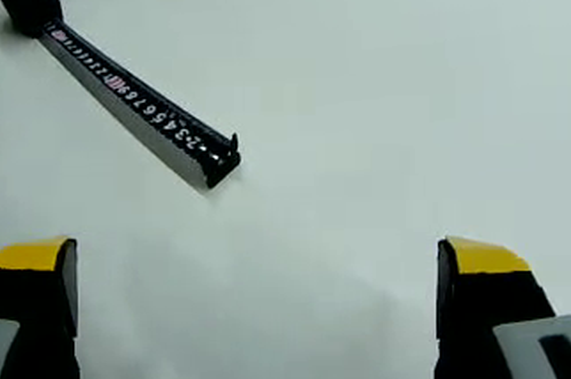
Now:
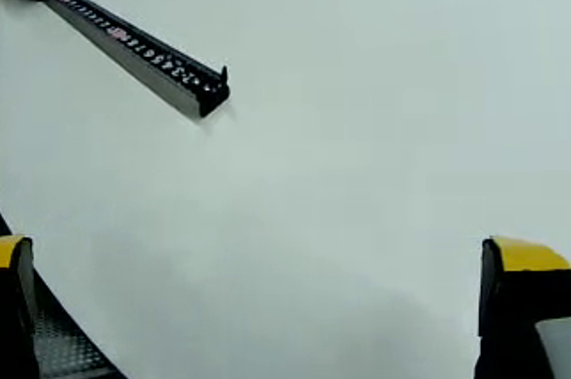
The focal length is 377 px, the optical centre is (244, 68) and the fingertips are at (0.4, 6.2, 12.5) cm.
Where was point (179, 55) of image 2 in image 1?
[184, 114]
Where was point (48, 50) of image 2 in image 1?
[43, 94]
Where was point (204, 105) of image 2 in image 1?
[212, 176]
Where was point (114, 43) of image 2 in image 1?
[111, 95]
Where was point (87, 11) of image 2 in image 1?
[83, 54]
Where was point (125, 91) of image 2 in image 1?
[123, 147]
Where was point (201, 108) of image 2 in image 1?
[209, 179]
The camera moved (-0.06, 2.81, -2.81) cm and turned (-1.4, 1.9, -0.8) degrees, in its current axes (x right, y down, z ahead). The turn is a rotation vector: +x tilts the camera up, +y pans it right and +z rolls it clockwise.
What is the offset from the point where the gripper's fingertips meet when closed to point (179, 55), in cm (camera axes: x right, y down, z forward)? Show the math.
In image 1: (184, 114)
Lens distortion: small
Without the rotation = (184, 114) rotated by (1.4, -1.9, 0.8) degrees = (171, 104)
Disparity in y = 104 - 55 = 49 px
Pixels from centre = 104 - 68 = 36 px
Depth = (focal length · move down - pixels from centre · move ahead) / disparity = (377 · 2.81 - 36 · (-2.81)) / 49 = (1059.37 - (-101.16)) / 49 = 1160.53 / 49 = 23.7 cm
Right of the camera = (x - centre x) · depth / focal length = (179 - 244) · 23.7 / 377 = -4.1 cm
Down from the camera = (y - centre y) · depth / focal length = (55 - 68) · 23.7 / 377 = -0.8 cm
Offset = (right, down, depth) - fingertips = (-4.1, -0.8, 23.7) - (0.4, 6.2, 12.5) = (-4.5, -7.0, 11.2) cm
Between the fingers? no
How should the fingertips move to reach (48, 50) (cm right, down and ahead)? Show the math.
In image 1: (43, 94)
Lens distortion: too large to triangulate
Estimated depth ≈ 27.4 cm
Right of the camera ≈ -15.8 cm
Down from the camera ≈ -1.4 cm
Offset = (right, down, depth) - fingertips = (-15.8, -1.4, 27.4) - (0.4, 6.2, 12.5) = (-16.2, -7.6, 14.9) cm
Between the fingers? no
